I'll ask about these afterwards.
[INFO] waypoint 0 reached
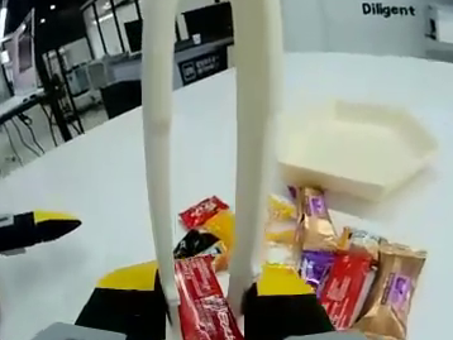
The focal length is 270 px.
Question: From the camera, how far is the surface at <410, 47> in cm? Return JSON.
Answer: {"answer_cm": 184}

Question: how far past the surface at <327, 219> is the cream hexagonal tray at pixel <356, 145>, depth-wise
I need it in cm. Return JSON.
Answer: {"answer_cm": 11}

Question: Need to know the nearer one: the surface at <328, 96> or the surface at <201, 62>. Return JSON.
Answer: {"answer": "surface at <328, 96>"}

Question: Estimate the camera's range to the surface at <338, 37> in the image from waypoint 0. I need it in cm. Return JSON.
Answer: {"answer_cm": 224}

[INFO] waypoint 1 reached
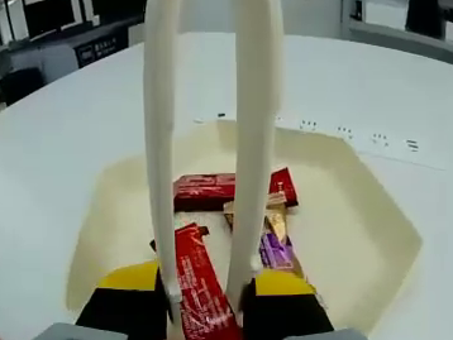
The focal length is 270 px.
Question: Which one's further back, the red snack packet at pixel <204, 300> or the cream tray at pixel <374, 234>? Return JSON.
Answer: {"answer": "cream tray"}

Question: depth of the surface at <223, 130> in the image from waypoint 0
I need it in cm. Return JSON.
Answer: {"answer_cm": 45}

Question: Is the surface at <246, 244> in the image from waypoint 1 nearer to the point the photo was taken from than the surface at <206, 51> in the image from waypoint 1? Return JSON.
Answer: {"answer": true}

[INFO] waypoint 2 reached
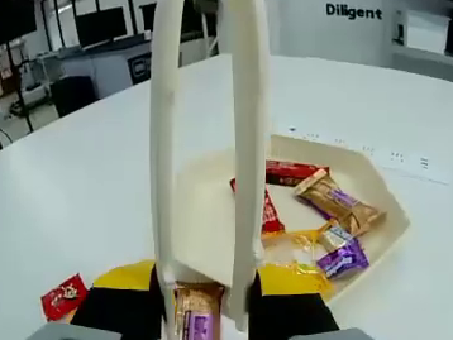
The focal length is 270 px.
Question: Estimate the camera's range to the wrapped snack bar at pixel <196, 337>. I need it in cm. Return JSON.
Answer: {"answer_cm": 14}

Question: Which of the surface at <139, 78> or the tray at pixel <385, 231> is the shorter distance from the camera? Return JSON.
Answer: {"answer": "tray at pixel <385, 231>"}

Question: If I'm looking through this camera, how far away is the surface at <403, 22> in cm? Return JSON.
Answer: {"answer_cm": 147}

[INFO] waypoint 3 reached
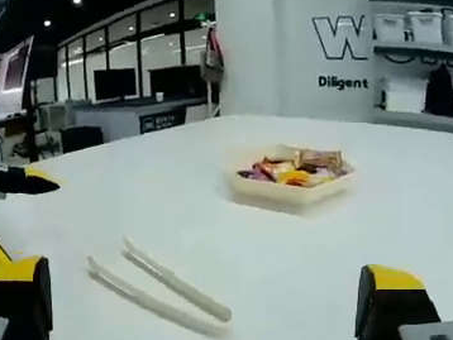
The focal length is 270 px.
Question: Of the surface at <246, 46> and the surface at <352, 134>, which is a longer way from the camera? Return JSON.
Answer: {"answer": "surface at <246, 46>"}

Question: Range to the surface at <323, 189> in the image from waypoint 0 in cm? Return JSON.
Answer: {"answer_cm": 26}

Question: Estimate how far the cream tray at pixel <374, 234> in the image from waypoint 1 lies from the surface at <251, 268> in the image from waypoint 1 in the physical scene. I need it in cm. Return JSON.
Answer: {"answer_cm": 12}

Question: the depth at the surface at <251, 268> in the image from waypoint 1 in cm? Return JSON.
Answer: {"answer_cm": 8}

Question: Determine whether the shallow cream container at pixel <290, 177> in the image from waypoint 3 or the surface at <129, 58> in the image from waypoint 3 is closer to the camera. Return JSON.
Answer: {"answer": "shallow cream container at pixel <290, 177> in the image from waypoint 3"}

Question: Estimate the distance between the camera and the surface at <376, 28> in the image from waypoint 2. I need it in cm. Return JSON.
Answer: {"answer_cm": 184}

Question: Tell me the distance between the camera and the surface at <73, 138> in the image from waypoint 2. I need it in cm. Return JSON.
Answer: {"answer_cm": 44}

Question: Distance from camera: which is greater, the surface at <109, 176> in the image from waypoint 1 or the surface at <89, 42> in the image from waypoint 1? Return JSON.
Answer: {"answer": "surface at <89, 42> in the image from waypoint 1"}

